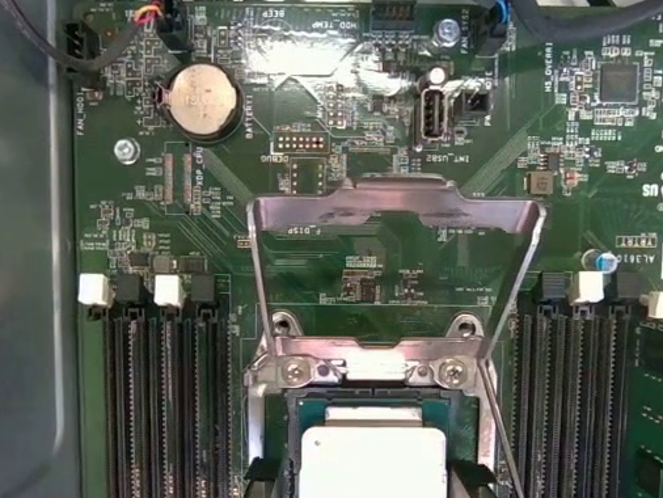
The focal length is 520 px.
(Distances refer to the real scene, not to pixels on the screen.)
What's the as-the-crow-flies distance from the point at (641,467) to the point at (216,59)? Tell me briefly.
Just about 17.4 cm.
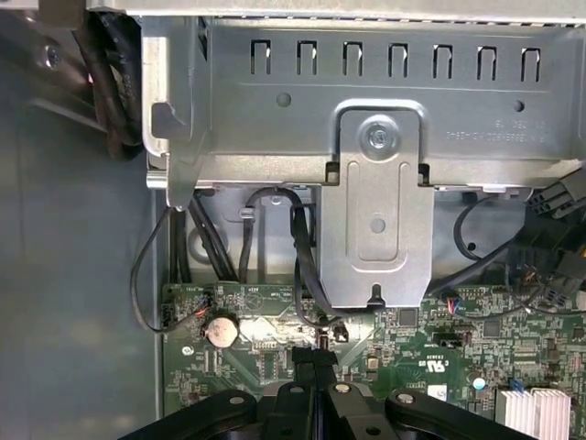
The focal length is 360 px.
What's the as-the-crow-flies distance from the point at (265,103) to the point at (309,99)? Tell me briefly.
Just about 1.8 cm.
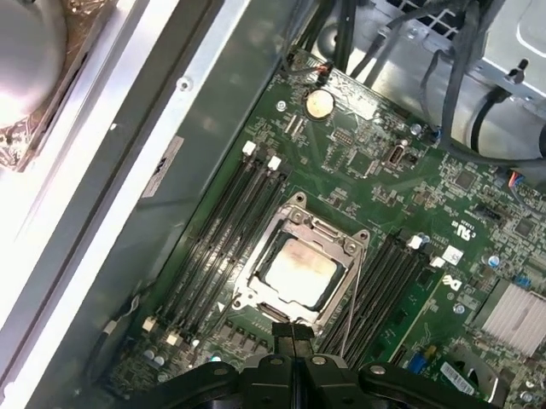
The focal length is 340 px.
What's the as-the-crow-flies distance from the point at (286,117) to the point at (192,157)? Tell me briefly.
Just about 9.8 cm.
